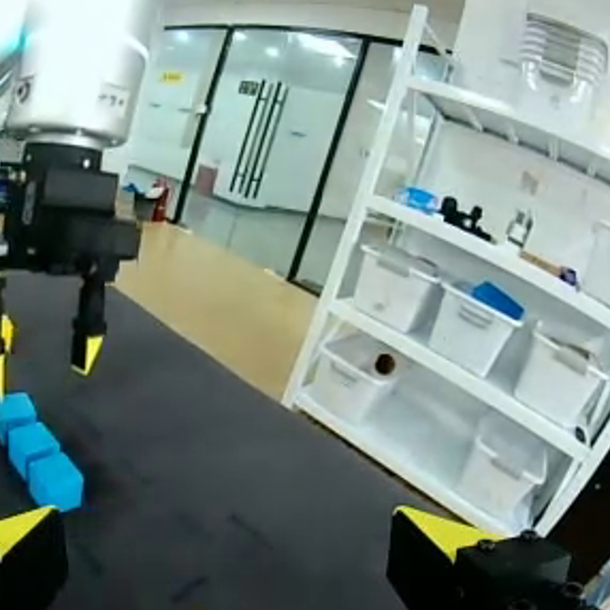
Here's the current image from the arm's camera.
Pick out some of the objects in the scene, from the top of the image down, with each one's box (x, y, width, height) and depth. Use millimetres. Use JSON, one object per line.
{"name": "white plastic bin", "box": [354, 243, 85, 90], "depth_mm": 1462}
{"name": "white plastic bin", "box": [429, 282, 91, 96], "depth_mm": 1320}
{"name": "white metal shelf", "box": [331, 301, 258, 158], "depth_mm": 1296}
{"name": "white plastic bin", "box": [514, 322, 96, 107], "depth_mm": 1162}
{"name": "white plastic bin", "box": [309, 335, 94, 87], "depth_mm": 1603}
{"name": "white plastic bin", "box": [459, 418, 89, 102], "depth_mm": 1307}
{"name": "blue cube", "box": [6, 422, 54, 60], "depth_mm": 300}
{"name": "blue cube", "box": [28, 452, 55, 60], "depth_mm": 280}

